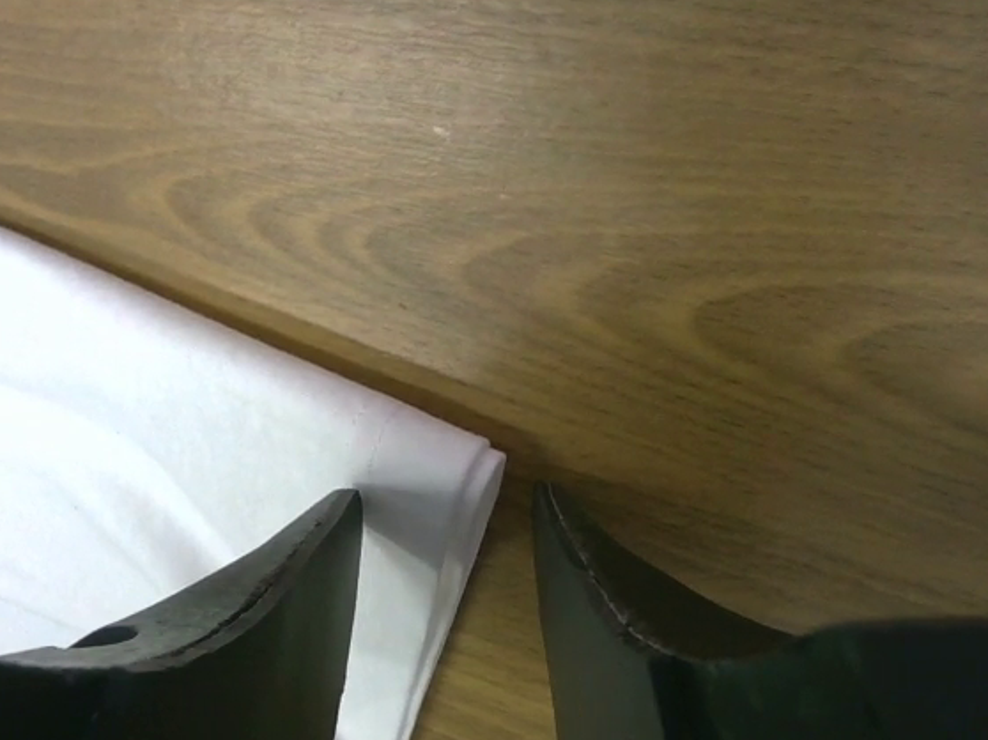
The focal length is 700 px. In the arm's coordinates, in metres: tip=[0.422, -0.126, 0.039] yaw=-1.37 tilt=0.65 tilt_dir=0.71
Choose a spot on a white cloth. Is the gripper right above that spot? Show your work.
White cloth: pixel (101, 441)
Spot straight below the gripper: (444, 500)
Error right in the picture: about -0.103 m
Error up in the picture: about 0.000 m
Picture right, in the arm's axes = (cos(yaw), sin(yaw)) = (cos(-1.37), sin(-1.37)) = (0.199, -0.980)
Picture up, in the arm's axes = (-sin(yaw), cos(yaw)) = (0.980, 0.199)
Move = error right * picture right + error up * picture up = -0.103 * (0.199, -0.980) + 0.000 * (0.980, 0.199) = (-0.020, 0.101) m
New position = tip + move = (0.422, -0.126) + (-0.020, 0.101) = (0.402, -0.025) m
Distance to move = sqrt((-0.020)^2 + 0.101^2) = 0.103 m
Lined up (within 0.02 m)? 0.103 >= 0.02, so no
